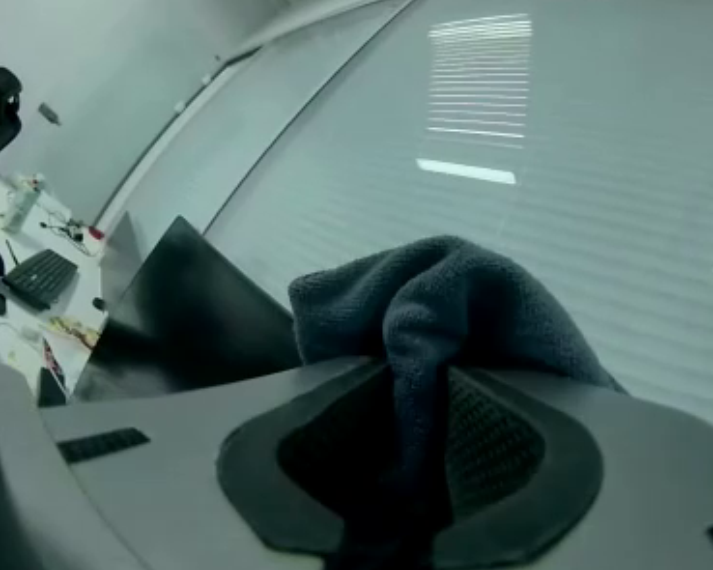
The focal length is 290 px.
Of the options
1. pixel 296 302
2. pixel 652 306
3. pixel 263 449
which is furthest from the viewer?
pixel 652 306

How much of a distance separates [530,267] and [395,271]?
0.26 meters

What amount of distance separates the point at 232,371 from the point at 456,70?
2.067 ft

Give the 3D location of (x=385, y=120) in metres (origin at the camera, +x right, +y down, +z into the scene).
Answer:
(0.049, -0.326, 0.519)

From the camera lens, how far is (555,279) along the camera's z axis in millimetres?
266

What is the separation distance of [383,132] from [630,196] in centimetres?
43.4

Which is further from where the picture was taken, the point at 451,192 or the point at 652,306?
the point at 451,192

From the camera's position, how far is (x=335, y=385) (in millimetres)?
85

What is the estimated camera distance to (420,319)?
0.296 feet

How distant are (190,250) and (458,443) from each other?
289 mm

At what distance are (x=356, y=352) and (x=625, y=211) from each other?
333 millimetres

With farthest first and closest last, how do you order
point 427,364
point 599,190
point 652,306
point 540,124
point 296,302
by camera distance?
1. point 540,124
2. point 599,190
3. point 652,306
4. point 296,302
5. point 427,364

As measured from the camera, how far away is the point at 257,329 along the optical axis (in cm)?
19.1

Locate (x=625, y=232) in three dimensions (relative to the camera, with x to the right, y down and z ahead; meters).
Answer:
(0.285, -0.040, 0.230)

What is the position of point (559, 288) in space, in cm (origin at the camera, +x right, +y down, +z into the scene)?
(20.7, 1.4, 26.1)

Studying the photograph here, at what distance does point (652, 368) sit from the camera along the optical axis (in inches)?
7.44

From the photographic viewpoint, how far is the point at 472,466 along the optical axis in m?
0.08

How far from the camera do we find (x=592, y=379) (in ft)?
0.24

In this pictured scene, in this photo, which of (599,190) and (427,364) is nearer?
(427,364)

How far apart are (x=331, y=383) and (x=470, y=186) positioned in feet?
1.17

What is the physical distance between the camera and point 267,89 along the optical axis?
1.02m

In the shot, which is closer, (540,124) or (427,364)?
(427,364)

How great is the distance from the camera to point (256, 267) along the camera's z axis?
1.786 ft
